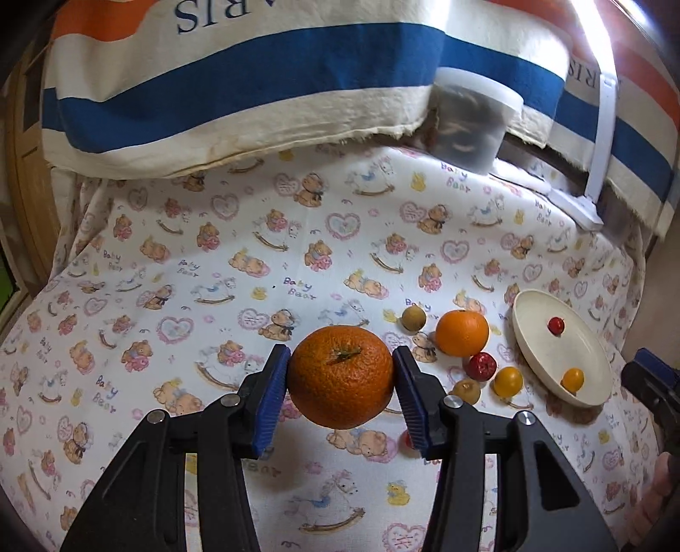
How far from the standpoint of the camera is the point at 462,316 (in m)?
0.21

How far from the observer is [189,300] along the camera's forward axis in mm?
224

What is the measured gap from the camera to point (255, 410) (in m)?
0.07

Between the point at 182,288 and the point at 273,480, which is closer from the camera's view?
the point at 273,480

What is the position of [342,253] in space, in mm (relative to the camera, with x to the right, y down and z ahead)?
(4, -33, 283)

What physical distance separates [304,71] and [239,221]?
0.557 feet

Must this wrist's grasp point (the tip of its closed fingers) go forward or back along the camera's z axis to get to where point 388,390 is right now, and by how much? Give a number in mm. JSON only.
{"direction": "back", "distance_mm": 28}

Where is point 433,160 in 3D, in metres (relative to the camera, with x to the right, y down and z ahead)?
(0.094, -0.122, 0.226)

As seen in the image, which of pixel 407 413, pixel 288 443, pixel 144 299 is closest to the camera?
pixel 407 413

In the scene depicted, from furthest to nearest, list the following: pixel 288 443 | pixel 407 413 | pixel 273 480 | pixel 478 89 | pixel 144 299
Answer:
pixel 144 299, pixel 478 89, pixel 288 443, pixel 273 480, pixel 407 413

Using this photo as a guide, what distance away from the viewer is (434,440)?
0.06 meters

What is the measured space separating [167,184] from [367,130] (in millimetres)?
227

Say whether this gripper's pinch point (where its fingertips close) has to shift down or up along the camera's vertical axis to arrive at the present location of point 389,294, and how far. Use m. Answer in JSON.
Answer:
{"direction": "up", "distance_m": 0.023}

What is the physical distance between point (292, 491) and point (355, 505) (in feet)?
0.13

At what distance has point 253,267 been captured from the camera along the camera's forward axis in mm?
275

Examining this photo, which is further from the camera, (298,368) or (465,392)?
(465,392)

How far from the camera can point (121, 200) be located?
0.773ft

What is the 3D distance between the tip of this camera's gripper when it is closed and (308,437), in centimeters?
7.2

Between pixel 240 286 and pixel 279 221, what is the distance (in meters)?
0.08

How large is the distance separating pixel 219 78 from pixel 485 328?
309 mm

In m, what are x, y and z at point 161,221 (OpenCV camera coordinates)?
(-0.214, -0.076, 0.256)

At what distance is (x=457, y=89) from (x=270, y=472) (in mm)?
351

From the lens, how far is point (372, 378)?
0.324 ft

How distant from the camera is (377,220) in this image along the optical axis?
0.26 m

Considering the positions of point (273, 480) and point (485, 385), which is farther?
point (485, 385)

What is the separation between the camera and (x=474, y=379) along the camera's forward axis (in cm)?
19.8

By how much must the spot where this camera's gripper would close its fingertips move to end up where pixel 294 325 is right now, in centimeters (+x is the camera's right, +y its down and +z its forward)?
(-3.9, 0.3, 9.5)
